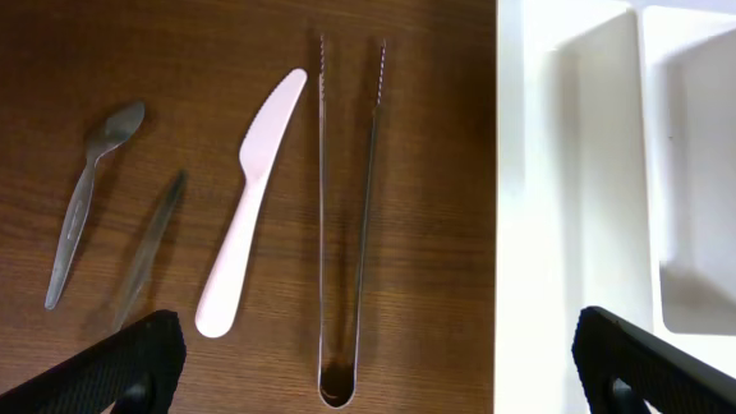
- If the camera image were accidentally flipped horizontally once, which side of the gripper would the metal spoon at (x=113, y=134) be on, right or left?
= right
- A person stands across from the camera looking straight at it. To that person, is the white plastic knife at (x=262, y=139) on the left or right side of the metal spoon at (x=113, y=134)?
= left
